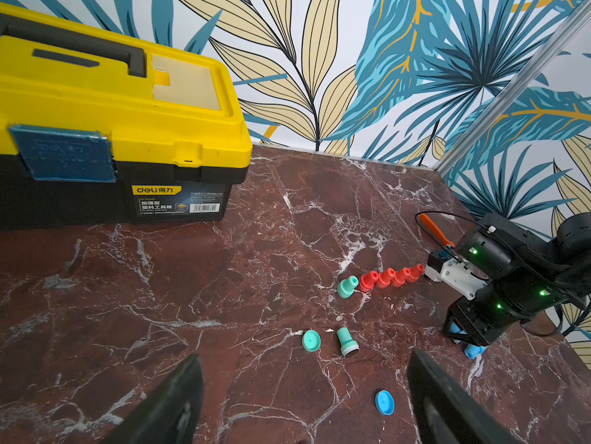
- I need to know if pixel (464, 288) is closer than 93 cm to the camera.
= yes
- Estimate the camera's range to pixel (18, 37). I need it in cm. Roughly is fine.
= 25
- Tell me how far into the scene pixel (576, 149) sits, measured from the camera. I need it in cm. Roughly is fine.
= 61
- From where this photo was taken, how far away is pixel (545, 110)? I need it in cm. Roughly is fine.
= 66
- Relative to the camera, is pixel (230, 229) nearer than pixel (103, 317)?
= no
